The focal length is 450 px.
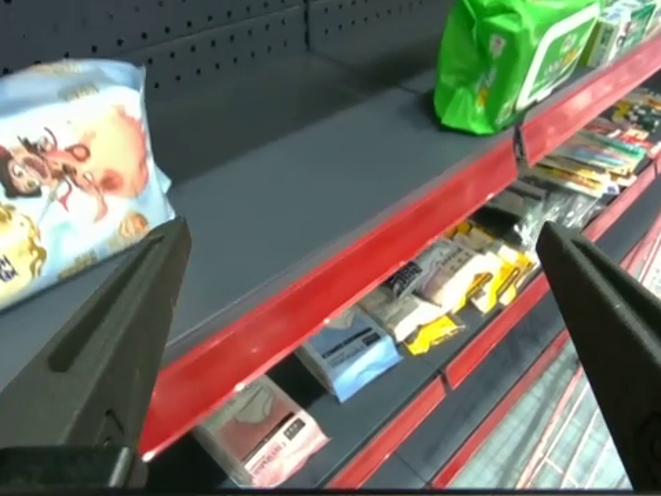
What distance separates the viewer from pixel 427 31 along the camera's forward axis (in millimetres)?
648

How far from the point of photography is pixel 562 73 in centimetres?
44.0

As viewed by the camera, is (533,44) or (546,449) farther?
(546,449)

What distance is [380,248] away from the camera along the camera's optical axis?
1.090 feet

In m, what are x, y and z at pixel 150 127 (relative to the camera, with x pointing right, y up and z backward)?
(-0.175, 0.117, -0.442)

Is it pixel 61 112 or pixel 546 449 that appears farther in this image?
pixel 546 449

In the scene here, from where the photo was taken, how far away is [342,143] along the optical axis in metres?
0.410

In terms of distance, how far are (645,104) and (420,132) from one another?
1250 millimetres

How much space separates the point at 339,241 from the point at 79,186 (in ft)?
0.531

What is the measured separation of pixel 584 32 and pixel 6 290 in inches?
19.92

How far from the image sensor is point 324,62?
565mm

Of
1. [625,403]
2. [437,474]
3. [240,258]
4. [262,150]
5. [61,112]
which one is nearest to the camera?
[625,403]

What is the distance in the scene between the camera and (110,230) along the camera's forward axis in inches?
11.32

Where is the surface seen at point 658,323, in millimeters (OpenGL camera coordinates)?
(66, -15, -90)

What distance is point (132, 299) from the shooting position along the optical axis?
3.83 inches

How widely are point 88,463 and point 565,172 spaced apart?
113.5 centimetres

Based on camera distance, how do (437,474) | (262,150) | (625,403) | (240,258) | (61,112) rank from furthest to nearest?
1. (437,474)
2. (262,150)
3. (240,258)
4. (61,112)
5. (625,403)

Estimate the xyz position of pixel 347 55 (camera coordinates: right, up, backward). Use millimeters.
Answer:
(21, 245, -581)

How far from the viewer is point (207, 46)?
512 millimetres

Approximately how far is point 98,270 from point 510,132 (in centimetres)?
35.8

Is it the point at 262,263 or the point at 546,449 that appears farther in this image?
the point at 546,449

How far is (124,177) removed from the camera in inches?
10.84

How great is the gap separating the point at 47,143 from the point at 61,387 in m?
0.211
